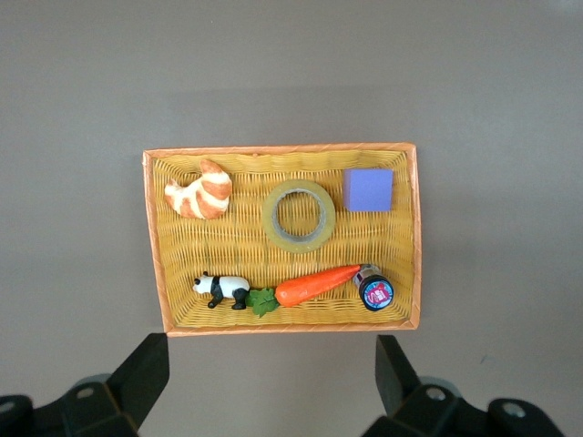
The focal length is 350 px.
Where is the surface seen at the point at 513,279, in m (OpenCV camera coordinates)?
(0.376, 0.097, 0.601)

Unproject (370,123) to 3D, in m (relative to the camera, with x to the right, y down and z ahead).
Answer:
(0.121, -0.159, 0.564)

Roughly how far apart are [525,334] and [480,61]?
1.539ft

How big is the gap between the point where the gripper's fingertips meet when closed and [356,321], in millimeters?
411

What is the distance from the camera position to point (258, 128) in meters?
0.56

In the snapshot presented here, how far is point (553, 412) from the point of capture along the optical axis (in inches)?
24.99

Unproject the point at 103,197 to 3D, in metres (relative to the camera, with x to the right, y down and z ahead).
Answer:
(-0.313, -0.042, 0.574)

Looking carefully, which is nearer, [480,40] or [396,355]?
[396,355]

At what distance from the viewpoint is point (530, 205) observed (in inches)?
23.00

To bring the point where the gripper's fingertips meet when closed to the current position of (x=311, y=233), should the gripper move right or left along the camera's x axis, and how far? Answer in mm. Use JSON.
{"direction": "right", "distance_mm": 37}

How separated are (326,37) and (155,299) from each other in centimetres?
50.9

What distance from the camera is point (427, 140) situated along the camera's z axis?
0.57 metres

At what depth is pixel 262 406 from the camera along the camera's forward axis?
0.63 m

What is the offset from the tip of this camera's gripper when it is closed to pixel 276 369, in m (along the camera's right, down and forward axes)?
(-0.021, 0.195, 0.453)

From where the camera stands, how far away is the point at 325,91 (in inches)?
21.92

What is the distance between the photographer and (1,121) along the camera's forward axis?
556 millimetres

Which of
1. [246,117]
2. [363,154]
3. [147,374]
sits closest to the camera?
[147,374]

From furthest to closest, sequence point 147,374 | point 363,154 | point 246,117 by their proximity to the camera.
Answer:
1. point 246,117
2. point 363,154
3. point 147,374

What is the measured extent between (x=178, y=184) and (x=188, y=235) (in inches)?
3.38

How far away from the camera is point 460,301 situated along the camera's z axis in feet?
1.99

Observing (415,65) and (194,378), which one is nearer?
(415,65)

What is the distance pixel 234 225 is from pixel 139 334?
0.835ft

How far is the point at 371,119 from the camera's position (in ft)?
1.85

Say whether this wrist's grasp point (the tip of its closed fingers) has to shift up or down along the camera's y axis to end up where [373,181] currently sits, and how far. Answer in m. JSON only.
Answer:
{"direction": "up", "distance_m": 0.121}

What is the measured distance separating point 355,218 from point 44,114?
525 millimetres

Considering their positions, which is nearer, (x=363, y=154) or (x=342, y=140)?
(x=363, y=154)

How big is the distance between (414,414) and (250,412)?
61.7cm
